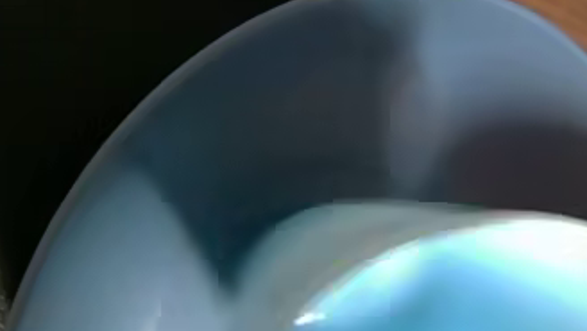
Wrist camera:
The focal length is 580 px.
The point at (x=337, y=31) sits 135 mm from the camera.
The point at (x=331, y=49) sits 140 mm from the camera.
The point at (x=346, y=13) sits 130 mm from the camera.
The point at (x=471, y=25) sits 151 mm from the camera.
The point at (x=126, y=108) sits 150 mm from the camera.
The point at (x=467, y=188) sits 191 mm from the camera.
